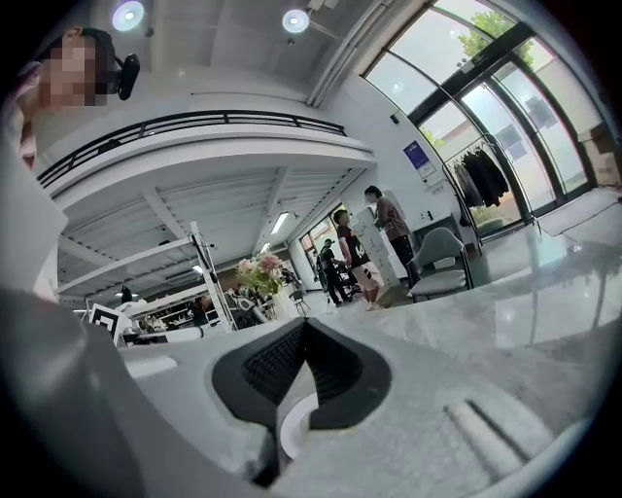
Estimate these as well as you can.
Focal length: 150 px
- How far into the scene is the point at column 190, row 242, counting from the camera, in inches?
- Approximately 41.4 in.
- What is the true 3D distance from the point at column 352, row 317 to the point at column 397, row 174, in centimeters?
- 298.9 cm
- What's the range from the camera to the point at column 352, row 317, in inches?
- Maybe 20.6 in.
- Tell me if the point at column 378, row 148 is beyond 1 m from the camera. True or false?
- True.
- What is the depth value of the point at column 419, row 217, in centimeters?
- Close to 232.7 cm.
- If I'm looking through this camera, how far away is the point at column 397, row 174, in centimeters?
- It's 241.9 cm away.
